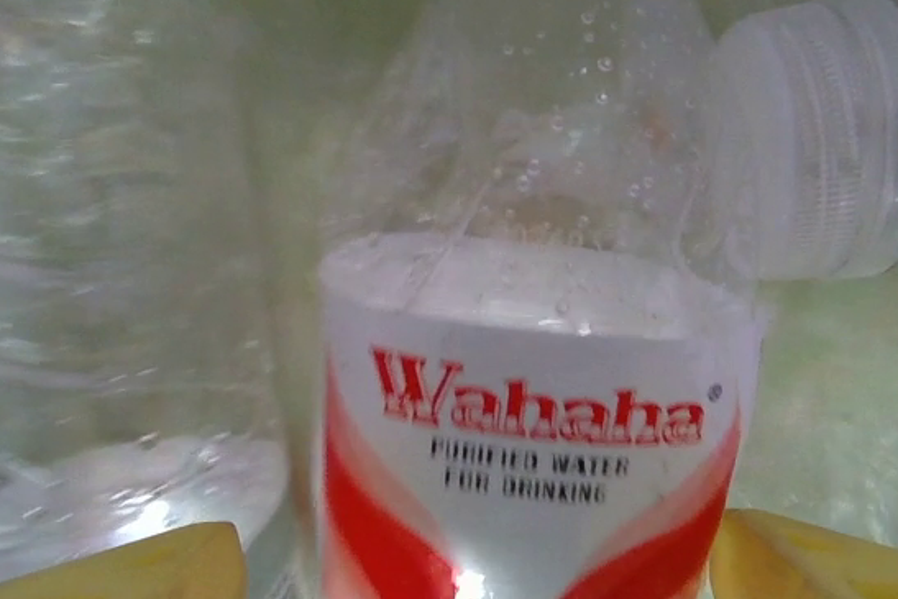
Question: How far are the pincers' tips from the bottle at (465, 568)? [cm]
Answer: about 1.3 cm

